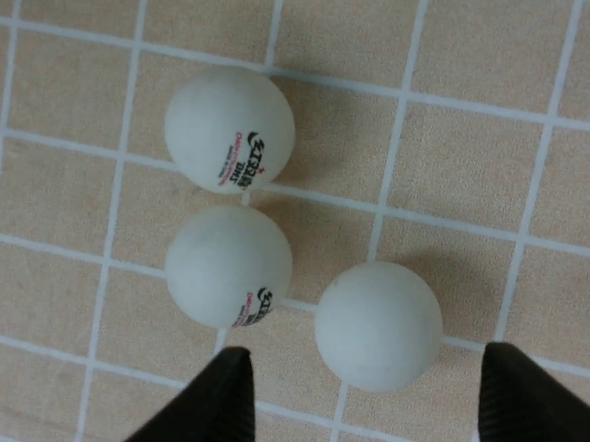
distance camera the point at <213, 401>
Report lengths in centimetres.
About 9 centimetres.
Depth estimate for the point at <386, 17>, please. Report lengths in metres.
About 0.20 metres.
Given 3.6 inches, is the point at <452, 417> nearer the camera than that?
No.
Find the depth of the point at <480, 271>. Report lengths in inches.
About 8 inches.
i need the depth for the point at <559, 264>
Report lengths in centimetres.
About 20 centimetres.
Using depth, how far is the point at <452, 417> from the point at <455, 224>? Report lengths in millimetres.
About 68 millimetres.
